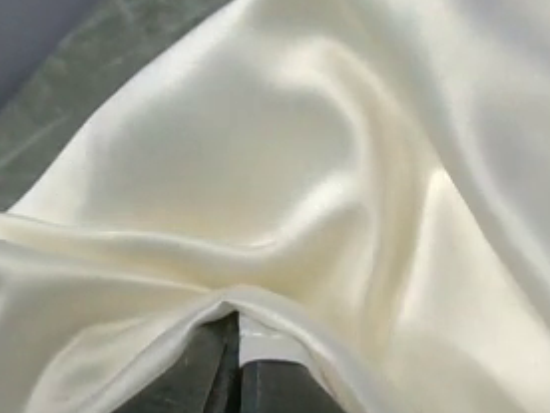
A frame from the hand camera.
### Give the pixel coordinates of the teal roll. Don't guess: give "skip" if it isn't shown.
skip

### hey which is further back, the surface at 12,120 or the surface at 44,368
The surface at 12,120

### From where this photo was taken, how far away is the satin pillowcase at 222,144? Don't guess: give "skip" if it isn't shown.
9.0 in

